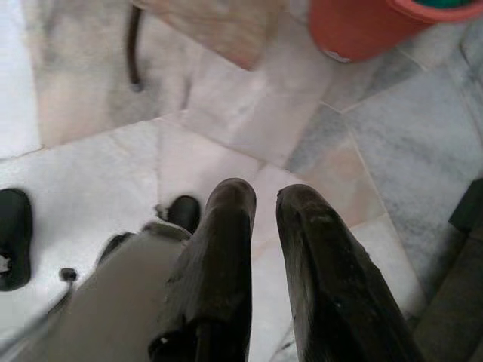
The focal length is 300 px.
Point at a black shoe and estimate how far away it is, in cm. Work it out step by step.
Location: (16, 209)
Edge pixels: (16, 189), (16, 288)
Apparent size = 288 - 189 = 99 px
True size: about 19.0 cm
Depth = focal length * true size / apparent size = 300 * 19.0 / 99 = 57.6 cm
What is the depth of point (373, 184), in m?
0.678
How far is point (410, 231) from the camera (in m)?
0.692
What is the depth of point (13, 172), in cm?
58.9
